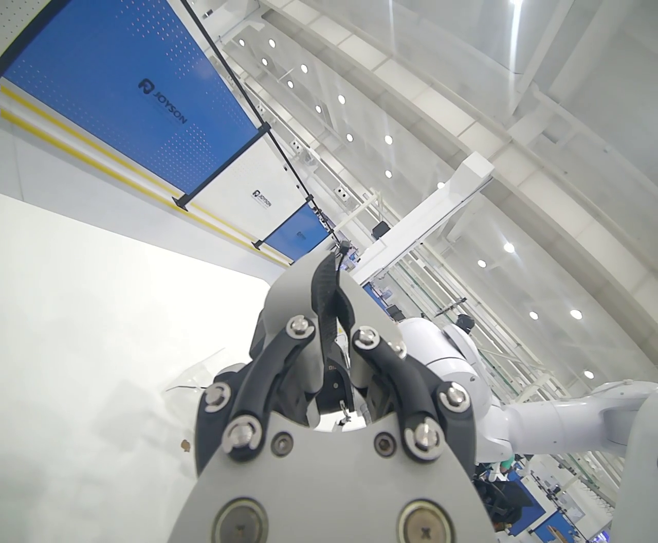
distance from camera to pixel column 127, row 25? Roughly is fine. 106 cm
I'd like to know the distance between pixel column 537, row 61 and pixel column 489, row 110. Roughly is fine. 99 cm
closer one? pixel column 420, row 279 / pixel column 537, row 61 Pixel column 537, row 61
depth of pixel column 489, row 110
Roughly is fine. 347 cm
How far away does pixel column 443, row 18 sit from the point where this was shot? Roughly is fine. 300 cm
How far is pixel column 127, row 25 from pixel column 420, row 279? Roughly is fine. 616 cm
